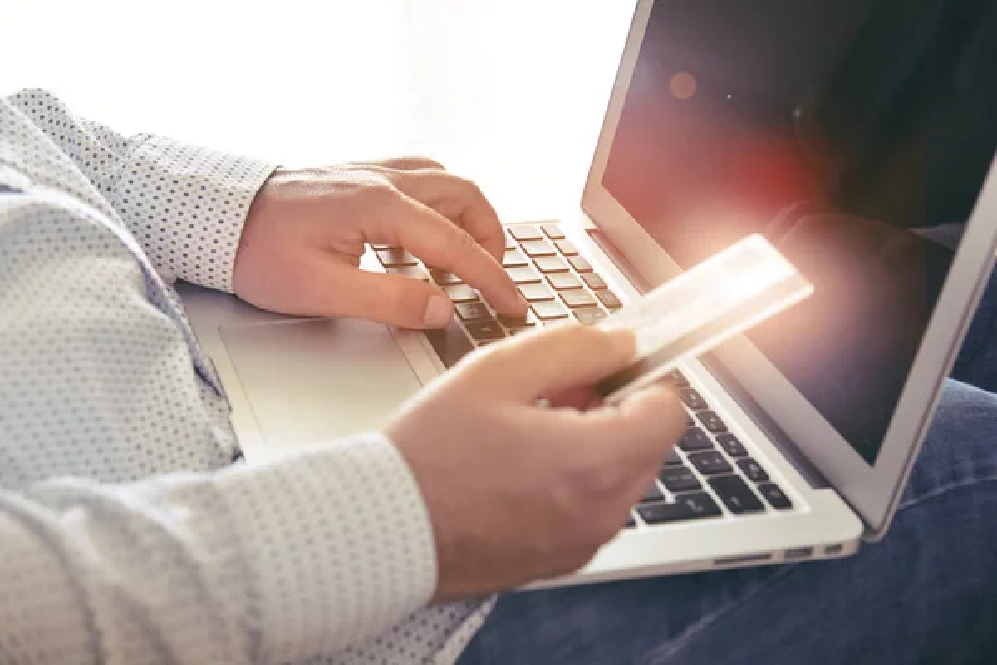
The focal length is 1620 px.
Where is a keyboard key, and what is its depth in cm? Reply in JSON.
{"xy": [680, 509], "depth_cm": 58.4}
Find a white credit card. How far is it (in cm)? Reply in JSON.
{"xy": [703, 310], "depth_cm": 52.9}
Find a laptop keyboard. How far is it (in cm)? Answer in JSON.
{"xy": [590, 301], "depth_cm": 71.4}
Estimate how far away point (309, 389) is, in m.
0.636
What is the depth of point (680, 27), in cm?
70.7
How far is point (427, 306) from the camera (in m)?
0.658
